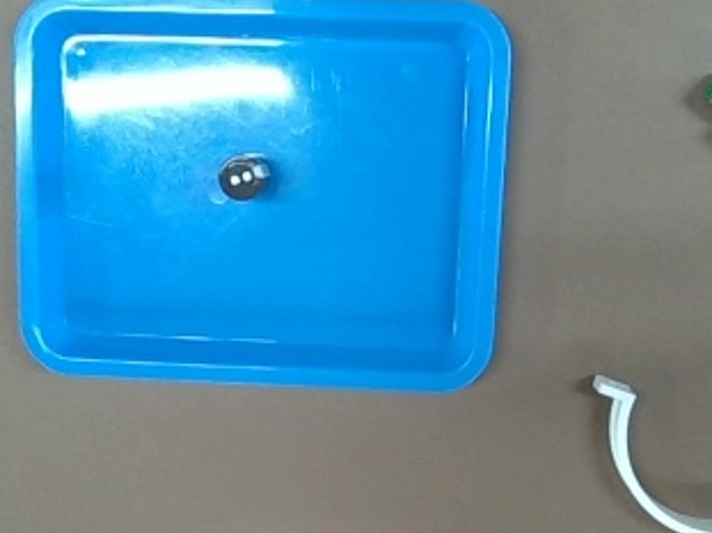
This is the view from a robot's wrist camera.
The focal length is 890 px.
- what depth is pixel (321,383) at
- ~62.0 centimeters
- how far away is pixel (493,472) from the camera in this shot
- ~65.7 centimeters
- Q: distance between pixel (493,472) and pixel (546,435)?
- ~4.7 centimeters
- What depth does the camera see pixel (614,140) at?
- ~62.4 centimeters
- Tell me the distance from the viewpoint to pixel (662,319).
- ~64.0 centimeters
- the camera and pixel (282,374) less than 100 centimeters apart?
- Yes
